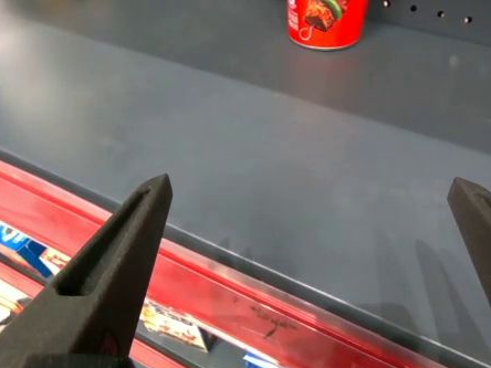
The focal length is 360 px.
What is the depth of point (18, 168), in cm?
23.5
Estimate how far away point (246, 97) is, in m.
0.28
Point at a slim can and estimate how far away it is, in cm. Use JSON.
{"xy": [326, 21], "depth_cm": 31.4}
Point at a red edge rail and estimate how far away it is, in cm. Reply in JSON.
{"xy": [334, 353], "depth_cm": 16.8}
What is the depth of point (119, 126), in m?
0.25
